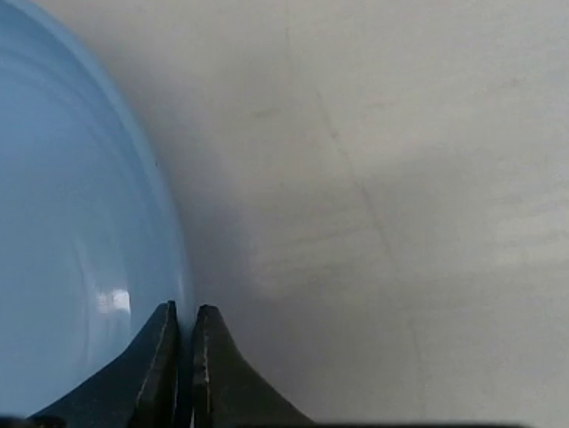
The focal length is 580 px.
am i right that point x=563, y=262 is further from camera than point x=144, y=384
Yes.
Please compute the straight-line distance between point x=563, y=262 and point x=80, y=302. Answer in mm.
Roughly 133 mm.
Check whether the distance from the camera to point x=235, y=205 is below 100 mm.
No.
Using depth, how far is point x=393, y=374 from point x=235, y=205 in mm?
Roughly 65 mm.
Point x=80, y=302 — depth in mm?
Roughly 167 mm.
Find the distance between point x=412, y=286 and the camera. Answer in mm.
Roughly 158 mm.
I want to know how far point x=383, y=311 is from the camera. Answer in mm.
Roughly 159 mm.
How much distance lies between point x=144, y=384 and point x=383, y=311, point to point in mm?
Roughly 86 mm.
